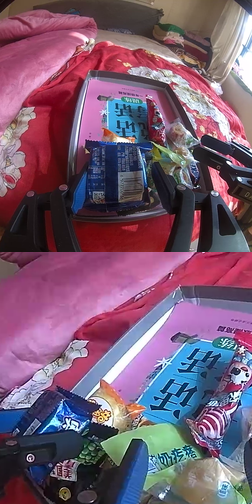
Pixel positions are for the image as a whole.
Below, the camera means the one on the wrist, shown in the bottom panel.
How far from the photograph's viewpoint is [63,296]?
395mm

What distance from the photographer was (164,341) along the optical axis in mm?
311

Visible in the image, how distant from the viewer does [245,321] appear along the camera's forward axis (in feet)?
0.903

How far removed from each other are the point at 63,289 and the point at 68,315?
4.5 cm

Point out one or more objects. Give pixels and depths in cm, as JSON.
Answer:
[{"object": "long red packet", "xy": [231, 395], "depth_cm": 18.2}]

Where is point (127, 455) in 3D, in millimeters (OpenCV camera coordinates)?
(0, 32, 108)

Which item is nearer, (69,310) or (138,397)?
(138,397)

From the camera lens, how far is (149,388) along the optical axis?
26.5cm

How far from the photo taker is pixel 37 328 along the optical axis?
1.255ft

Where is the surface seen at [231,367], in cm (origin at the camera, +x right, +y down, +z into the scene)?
(8.3, -0.8, 19.9)

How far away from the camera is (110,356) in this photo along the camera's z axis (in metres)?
0.294

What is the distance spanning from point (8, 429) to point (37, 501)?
0.075 m

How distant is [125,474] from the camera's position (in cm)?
9.5

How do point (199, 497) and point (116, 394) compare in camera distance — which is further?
point (116, 394)

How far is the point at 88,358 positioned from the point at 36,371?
0.334 feet

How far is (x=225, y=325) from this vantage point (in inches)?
11.26

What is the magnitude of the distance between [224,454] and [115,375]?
6.28 inches

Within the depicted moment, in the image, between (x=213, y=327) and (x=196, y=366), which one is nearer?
(x=196, y=366)
